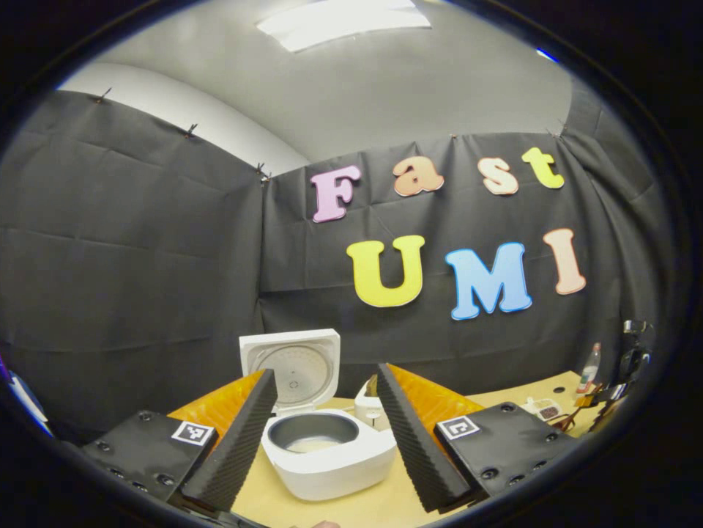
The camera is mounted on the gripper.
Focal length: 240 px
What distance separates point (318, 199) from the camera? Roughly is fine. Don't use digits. One hundred thirty-six centimetres
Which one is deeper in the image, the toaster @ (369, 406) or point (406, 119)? Point (406, 119)
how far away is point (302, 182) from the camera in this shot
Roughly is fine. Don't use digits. One hundred forty-five centimetres
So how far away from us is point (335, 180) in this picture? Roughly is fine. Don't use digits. One hundred thirty-five centimetres
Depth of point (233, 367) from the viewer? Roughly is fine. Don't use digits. Ninety-nine centimetres
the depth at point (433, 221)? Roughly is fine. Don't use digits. One hundred five centimetres
